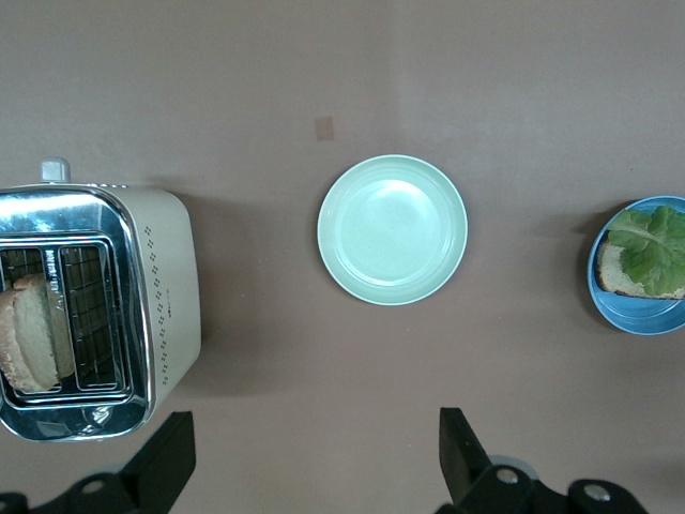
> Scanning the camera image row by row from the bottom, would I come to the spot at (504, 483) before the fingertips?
Yes.
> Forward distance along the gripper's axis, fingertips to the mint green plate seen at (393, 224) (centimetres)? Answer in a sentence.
Counting only the direction the gripper points, the mint green plate seen at (393, 224) is ahead of the jaw tips by 40.8 cm.
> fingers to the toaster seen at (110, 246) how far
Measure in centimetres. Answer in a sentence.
The toaster seen at (110, 246) sits 30.4 cm from the gripper's fingertips.
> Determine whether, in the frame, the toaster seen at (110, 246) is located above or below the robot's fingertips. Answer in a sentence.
The toaster seen at (110, 246) appears above the robot's fingertips in the frame.
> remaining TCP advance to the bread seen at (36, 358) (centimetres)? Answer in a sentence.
Moving straight along its axis, the tool tip reaches the level of the bread seen at (36, 358) after 19.7 cm.
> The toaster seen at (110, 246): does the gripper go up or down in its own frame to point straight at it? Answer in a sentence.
In the end effector's frame, the vertical direction toward the toaster seen at (110, 246) is up.
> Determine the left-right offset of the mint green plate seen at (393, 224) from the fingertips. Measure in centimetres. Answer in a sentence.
The arm's lateral step to align the jaws with the mint green plate seen at (393, 224) is 7.4 cm to the right.
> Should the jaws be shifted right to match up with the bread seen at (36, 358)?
No
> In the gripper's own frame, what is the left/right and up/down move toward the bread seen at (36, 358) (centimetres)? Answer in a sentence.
To line the gripper up with the bread seen at (36, 358) in its own frame, it should move 26.5 cm to the left and 4.1 cm down.
